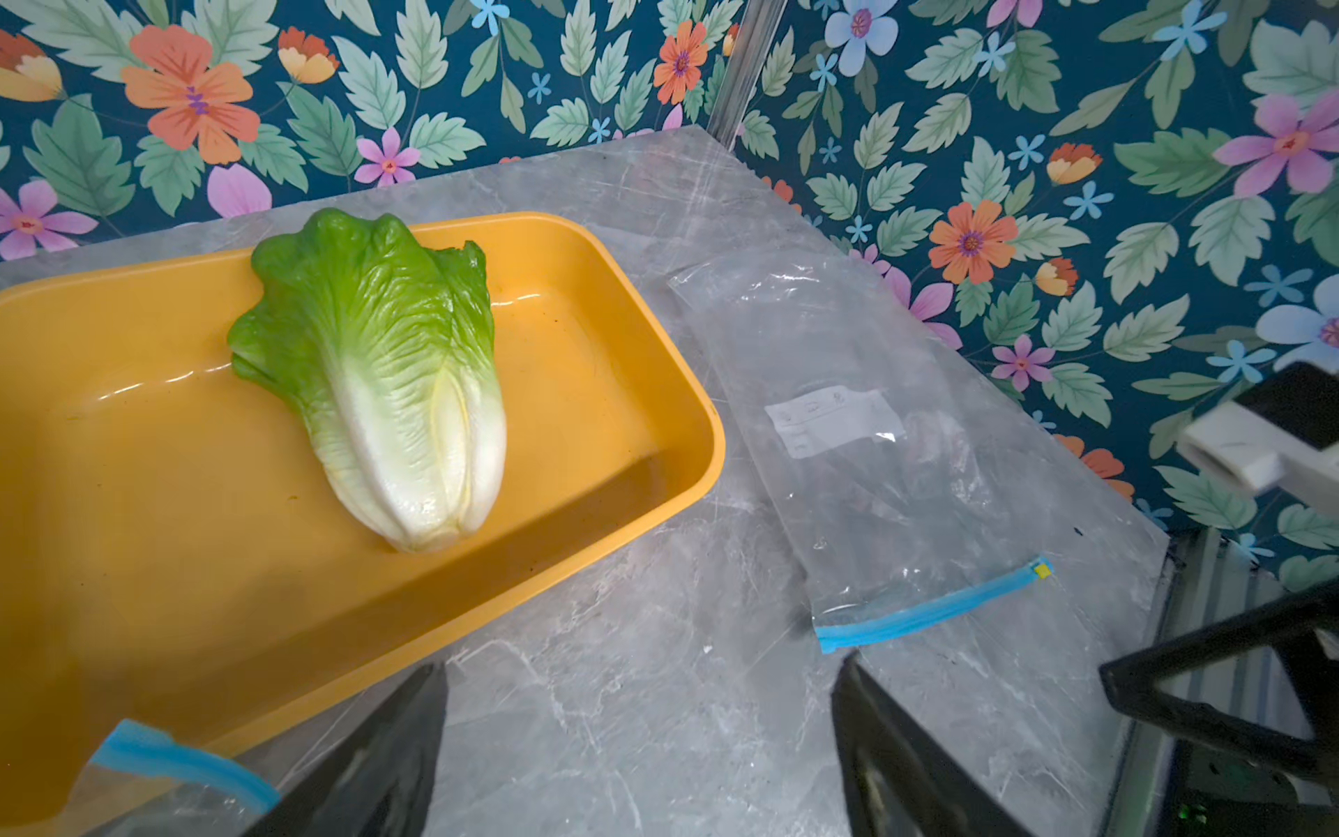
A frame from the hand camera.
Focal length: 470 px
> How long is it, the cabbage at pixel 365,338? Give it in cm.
I'd put the cabbage at pixel 365,338 at 17 cm.
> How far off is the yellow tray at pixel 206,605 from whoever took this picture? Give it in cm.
24 cm, roughly.
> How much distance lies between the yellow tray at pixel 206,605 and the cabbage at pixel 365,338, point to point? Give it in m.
0.15 m
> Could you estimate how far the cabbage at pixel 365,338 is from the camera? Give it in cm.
The camera is 24 cm from the cabbage at pixel 365,338.
